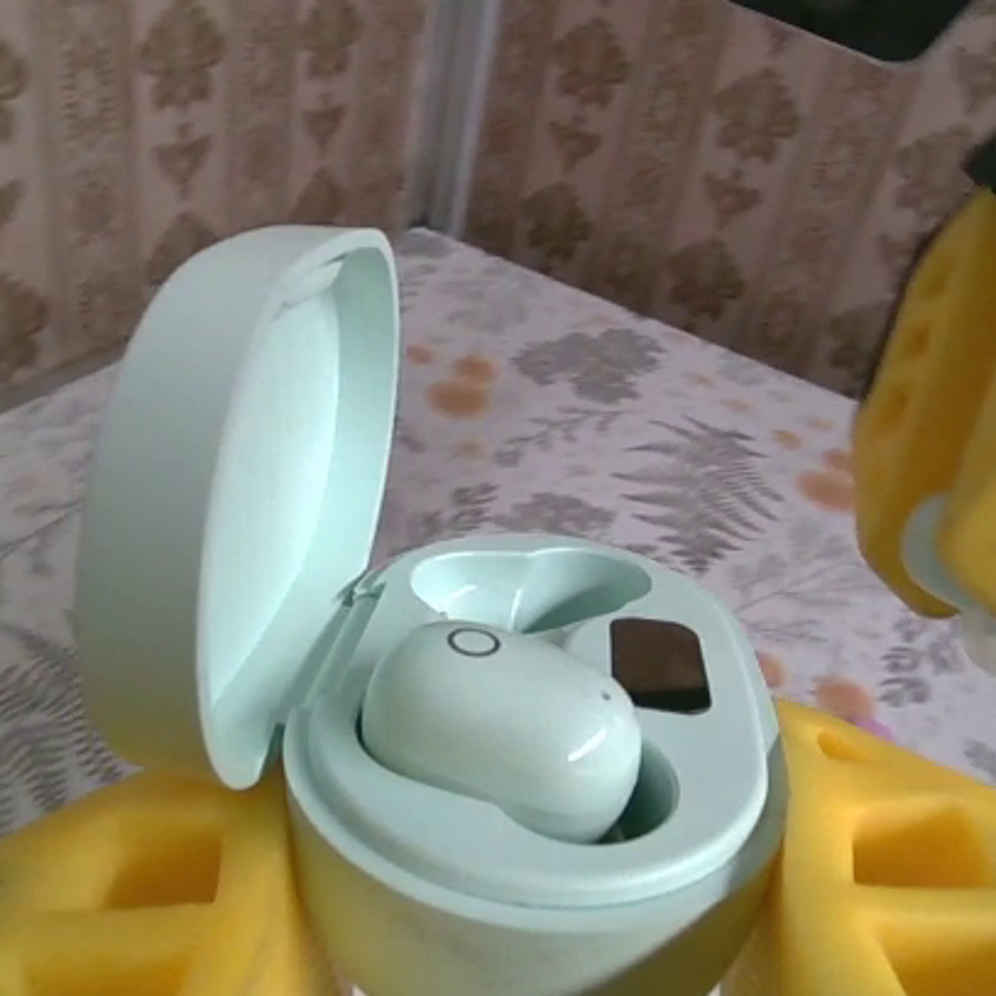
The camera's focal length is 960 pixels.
For the seated earbud at (485, 713) to reach the location of the mint green charging case at (236, 620), what distances along the camera's left/right, up/down and forward/back are needed? (in inches) Use signs: + is right and down and forward.
-0.8, -0.2, 0.5
Which way along the image's horizontal axis does the seated earbud need to go to meet the lid? Reply with left or right.
left
